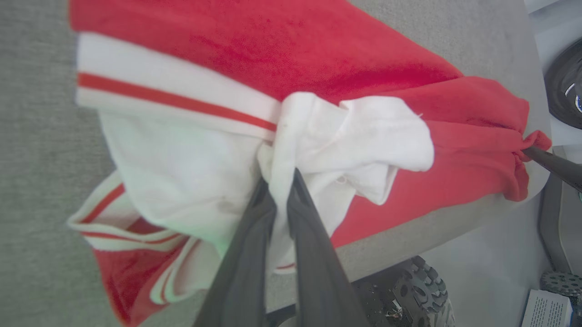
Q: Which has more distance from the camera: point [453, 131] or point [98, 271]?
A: point [453, 131]
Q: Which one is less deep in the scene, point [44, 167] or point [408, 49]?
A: point [44, 167]
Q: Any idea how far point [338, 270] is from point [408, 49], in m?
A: ~0.162 m
